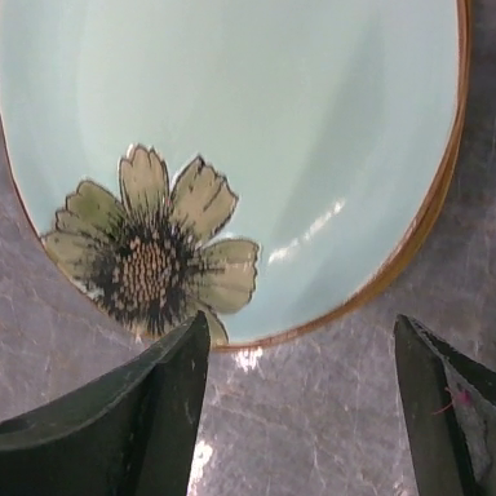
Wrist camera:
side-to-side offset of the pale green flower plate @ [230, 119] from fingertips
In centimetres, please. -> 3 cm left
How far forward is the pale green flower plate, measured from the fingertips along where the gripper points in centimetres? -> 8 cm
